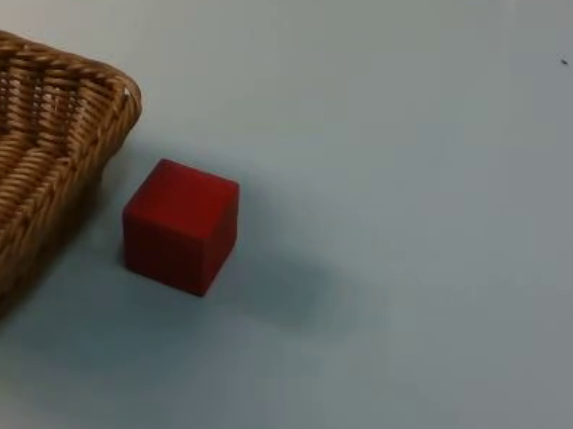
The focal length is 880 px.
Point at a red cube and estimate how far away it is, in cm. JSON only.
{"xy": [181, 224], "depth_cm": 47.6}
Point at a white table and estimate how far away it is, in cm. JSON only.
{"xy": [397, 204], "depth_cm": 55.8}
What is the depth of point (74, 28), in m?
0.681
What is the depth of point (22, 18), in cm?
68.9
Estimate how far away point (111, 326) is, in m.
0.491
